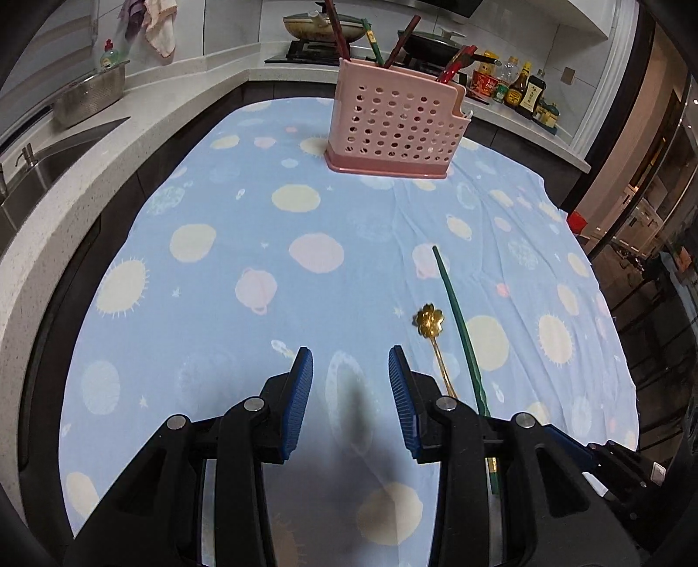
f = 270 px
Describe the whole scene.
A table with a light blue patterned cover stands in a kitchen, with a gripper's dark jaws and blue pads in the foreground. A gold flower-shaped spoon and a green chopstick lie on the table, and a pink holder with utensils stands at the far end. Behind it are a counter with a sink, pans on a stove and several bottles.
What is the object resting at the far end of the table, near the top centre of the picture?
A pink perforated utensil holder
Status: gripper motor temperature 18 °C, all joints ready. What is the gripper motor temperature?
The gripper motor temperature is 18 °C.
What's the camera depth reading for the pink caddy located at <391, 127>? Use centimetres. A rough figure will do.
Approx. 28 centimetres
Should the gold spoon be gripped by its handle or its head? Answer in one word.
Handle
